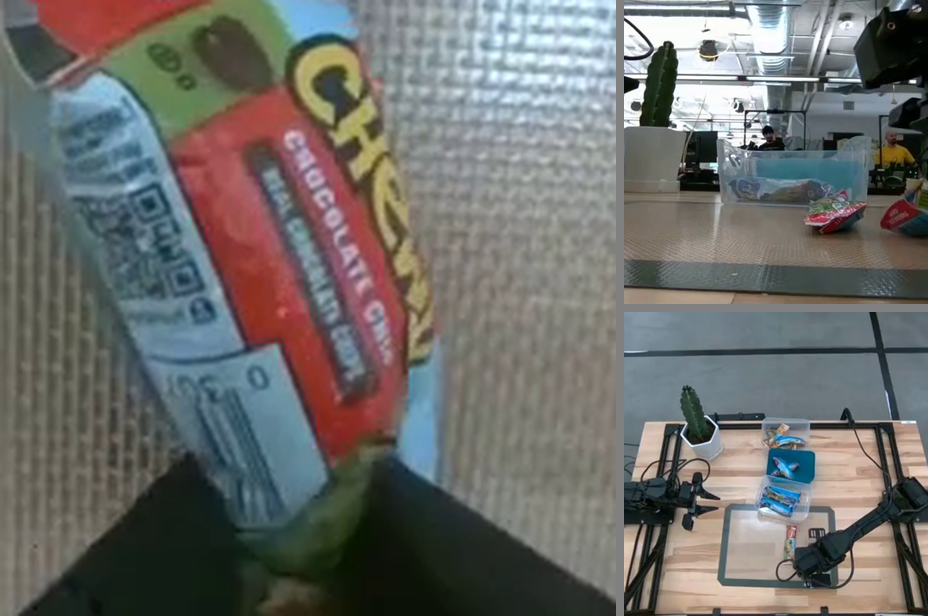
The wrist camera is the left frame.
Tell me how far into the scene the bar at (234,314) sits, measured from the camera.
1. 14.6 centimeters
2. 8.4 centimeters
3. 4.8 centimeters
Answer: 2
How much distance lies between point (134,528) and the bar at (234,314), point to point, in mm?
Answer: 20 millimeters
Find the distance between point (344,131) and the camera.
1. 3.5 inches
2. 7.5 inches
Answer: 1
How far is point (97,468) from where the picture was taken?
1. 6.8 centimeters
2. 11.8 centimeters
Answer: 2
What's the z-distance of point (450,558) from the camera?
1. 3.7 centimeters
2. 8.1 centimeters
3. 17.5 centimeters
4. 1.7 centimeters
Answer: 2
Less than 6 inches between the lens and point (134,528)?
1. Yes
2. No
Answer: 1
